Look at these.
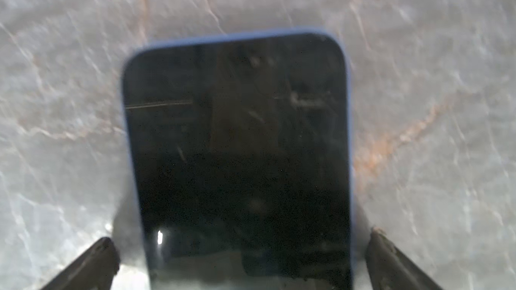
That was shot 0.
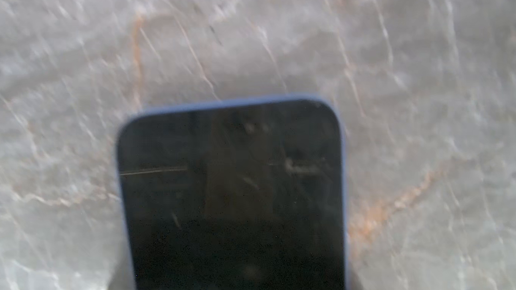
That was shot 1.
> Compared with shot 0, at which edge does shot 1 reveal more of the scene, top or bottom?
top
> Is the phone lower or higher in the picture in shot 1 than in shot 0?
lower
